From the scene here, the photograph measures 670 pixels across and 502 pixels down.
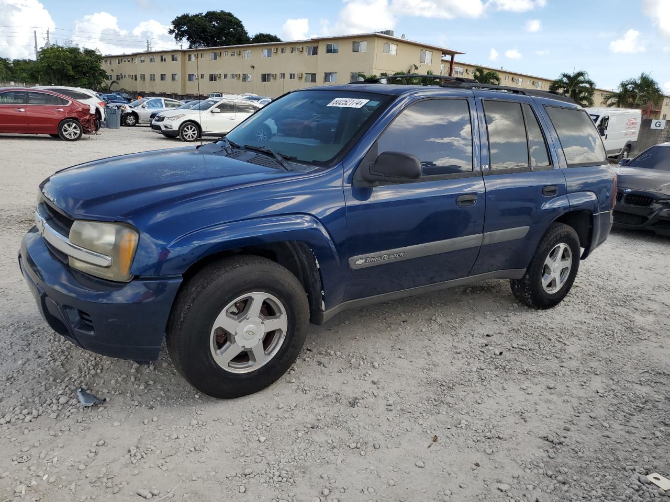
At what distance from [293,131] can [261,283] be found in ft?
4.31

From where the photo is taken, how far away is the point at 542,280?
178 inches

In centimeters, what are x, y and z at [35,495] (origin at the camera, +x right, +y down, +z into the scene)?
(-127, 104, 224)

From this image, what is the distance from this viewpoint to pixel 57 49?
201 ft

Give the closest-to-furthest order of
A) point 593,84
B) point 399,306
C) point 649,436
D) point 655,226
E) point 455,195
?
point 649,436 < point 455,195 < point 399,306 < point 655,226 < point 593,84

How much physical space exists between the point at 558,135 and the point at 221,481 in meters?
3.76

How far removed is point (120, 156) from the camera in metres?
3.84

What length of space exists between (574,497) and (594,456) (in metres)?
0.40

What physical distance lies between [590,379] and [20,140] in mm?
16825

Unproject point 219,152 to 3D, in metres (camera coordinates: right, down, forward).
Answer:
(-0.81, -0.69, 3.68)

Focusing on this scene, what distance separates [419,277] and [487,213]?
716 millimetres

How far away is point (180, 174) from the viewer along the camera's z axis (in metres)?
3.04

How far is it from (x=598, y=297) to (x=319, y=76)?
48.9 meters

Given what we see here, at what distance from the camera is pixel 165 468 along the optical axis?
96.7 inches

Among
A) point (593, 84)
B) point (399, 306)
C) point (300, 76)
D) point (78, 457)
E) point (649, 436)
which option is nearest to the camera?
point (78, 457)

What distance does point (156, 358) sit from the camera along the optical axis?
8.90 feet

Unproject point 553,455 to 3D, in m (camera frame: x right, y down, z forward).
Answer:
(1.13, 1.06, 2.73)

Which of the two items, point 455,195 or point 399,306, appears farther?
point 399,306

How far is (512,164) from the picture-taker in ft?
13.2

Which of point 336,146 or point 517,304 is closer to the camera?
point 336,146

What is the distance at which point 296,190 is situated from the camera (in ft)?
9.67

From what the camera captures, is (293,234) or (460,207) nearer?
(293,234)

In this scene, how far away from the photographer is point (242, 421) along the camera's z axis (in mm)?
2846
